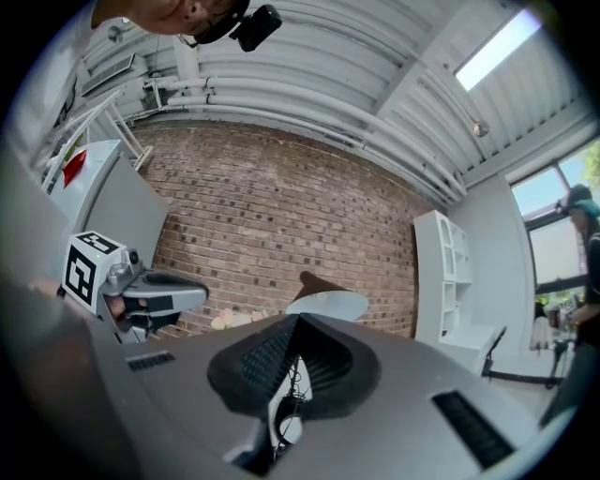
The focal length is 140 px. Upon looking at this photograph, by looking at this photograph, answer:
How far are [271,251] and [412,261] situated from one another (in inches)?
53.87

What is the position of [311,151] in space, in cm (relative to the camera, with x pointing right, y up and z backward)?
(10.5, 84.4, -121.8)

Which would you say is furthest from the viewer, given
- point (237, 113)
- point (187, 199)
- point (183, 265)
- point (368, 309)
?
point (237, 113)

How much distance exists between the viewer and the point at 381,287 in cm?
104.9

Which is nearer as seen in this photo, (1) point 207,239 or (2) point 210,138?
(1) point 207,239

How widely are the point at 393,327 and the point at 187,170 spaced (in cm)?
215.8

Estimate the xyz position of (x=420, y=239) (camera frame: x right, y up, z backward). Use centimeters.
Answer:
(119.2, 0.5, -116.6)

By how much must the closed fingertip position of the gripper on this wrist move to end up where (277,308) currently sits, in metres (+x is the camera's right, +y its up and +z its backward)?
(-0.139, -0.371, -0.709)

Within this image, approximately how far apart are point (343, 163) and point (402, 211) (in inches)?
32.95

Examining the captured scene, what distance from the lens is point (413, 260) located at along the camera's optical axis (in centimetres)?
123.2

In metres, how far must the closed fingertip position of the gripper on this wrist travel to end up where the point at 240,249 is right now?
0.826

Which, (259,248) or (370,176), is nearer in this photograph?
(259,248)

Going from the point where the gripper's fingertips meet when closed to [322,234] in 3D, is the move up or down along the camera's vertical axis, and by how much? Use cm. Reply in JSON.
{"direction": "up", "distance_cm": 9.0}

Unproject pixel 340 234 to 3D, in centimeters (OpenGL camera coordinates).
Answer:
(30.6, 3.9, -105.9)

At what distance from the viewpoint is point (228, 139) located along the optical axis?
3.393ft

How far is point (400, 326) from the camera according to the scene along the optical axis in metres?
1.013

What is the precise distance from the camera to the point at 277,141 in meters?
1.150

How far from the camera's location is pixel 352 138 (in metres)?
1.235

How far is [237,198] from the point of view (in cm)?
92.0

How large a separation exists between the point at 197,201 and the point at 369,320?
1.551 metres

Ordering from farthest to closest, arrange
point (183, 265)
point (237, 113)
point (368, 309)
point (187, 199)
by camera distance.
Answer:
point (237, 113) → point (368, 309) → point (187, 199) → point (183, 265)

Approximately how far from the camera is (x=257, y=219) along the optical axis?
91.9 centimetres

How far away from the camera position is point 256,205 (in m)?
0.942

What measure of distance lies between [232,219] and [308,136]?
115.8cm

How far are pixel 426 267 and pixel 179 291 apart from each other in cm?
162.0

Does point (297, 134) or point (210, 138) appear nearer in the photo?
point (210, 138)

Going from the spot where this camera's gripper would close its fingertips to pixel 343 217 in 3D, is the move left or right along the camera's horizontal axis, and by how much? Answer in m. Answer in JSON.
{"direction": "right", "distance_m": 0.353}
